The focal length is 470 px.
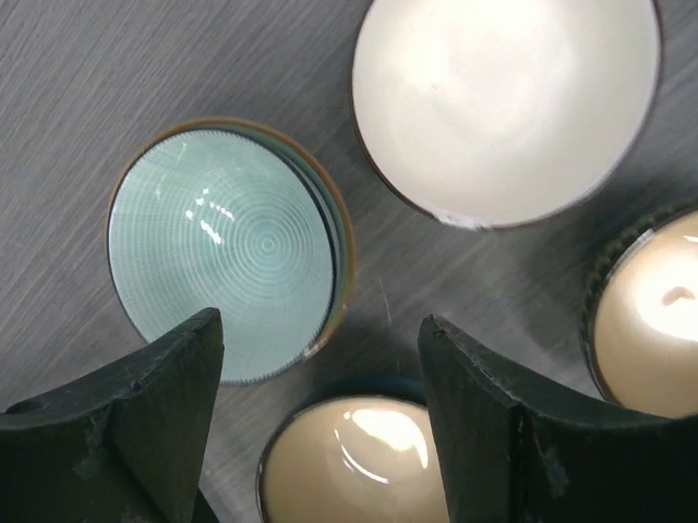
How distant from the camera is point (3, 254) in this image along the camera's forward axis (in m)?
0.303

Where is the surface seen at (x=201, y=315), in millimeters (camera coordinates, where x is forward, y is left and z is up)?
(138, 44, -16)

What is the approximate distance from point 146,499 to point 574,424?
7.5cm

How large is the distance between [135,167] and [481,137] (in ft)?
0.534

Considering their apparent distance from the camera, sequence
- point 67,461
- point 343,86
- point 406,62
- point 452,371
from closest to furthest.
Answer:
point 67,461, point 452,371, point 406,62, point 343,86

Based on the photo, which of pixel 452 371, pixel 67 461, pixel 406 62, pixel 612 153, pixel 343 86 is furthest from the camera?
pixel 343 86

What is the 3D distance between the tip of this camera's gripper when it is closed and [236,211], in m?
0.088

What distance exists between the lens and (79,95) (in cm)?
26.9

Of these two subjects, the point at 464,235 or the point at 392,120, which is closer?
the point at 392,120

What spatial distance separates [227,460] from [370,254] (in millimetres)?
173

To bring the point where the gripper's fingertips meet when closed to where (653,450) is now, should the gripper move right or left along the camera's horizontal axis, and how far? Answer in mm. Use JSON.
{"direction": "right", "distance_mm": 39}

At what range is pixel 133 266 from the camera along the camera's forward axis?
0.218 metres

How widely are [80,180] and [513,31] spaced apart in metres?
0.254

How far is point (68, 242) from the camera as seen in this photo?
293 millimetres

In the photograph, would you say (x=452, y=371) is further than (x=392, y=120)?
No

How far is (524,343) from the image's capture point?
0.864 ft

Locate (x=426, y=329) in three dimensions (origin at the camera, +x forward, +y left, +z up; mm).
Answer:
(141, -23, -20)

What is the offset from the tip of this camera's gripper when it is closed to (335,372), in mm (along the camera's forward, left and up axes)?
(136, -1, -47)

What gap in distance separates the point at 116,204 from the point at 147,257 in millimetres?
28

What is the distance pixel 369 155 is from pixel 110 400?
140mm

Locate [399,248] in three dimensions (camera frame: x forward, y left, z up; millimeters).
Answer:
(261, -28, 7)

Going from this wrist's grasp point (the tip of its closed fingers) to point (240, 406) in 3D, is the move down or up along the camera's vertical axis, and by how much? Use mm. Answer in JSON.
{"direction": "down", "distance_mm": 74}

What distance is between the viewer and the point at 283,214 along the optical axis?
207mm

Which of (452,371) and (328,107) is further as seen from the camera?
(328,107)

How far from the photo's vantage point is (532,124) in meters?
0.223

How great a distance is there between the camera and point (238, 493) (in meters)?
0.316

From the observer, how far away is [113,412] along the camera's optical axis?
2.87 inches
